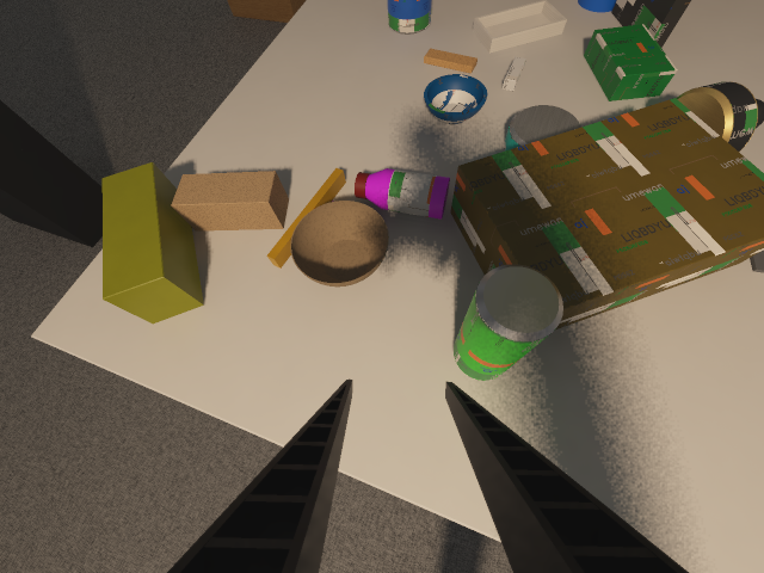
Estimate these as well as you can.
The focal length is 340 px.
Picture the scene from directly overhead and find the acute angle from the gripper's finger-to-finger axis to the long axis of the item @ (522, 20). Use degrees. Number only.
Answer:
18
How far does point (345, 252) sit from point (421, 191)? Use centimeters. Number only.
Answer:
10.9
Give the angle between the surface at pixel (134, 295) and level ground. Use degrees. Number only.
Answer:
89
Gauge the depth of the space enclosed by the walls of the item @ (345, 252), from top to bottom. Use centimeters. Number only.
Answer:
4.0
